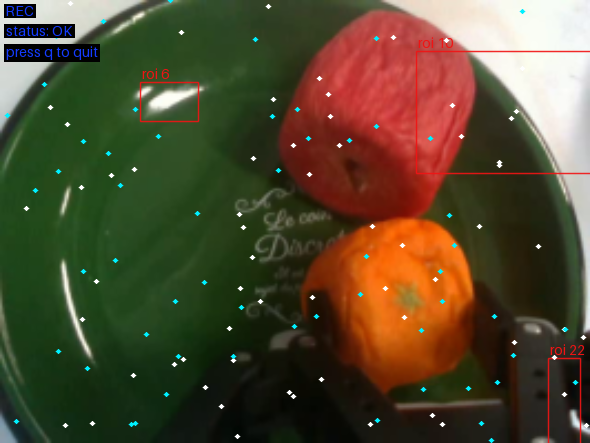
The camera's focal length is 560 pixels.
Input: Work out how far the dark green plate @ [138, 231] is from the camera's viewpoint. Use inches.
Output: roughly 8.8 inches
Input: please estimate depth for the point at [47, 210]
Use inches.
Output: roughly 8.3 inches
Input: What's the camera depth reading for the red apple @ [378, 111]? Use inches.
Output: roughly 7.4 inches
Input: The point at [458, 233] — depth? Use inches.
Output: roughly 9.7 inches
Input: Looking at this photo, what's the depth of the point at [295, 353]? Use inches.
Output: roughly 5.0 inches
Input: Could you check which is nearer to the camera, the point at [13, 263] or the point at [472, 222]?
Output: the point at [13, 263]
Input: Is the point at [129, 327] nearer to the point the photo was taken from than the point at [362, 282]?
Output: no
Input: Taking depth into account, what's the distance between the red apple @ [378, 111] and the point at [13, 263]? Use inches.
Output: roughly 5.4 inches
